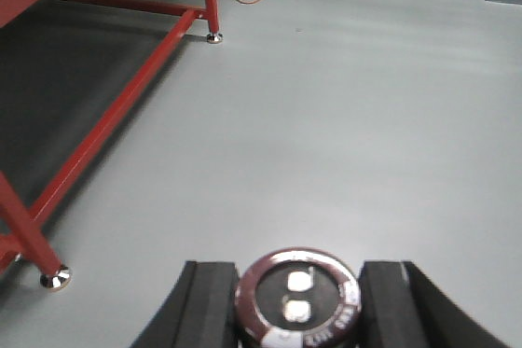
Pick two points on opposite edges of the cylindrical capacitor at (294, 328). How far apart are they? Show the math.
Physical size ~ 2.8 cm
Endpoints: (240, 328), (355, 328)
Size in the image = 355 - 240 = 115 px
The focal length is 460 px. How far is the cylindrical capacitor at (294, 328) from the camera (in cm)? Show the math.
Distance = focal length * physical size / size in the image = 460 * 2.8 / 115 = 11.2 cm
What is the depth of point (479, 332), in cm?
10.2
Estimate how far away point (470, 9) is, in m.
2.338
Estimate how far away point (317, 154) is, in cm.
165.0
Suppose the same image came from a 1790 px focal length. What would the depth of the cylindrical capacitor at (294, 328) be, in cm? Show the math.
Distance = focal length * physical size / size in the image = 1790 * 2.8 / 115 = 43.6 cm
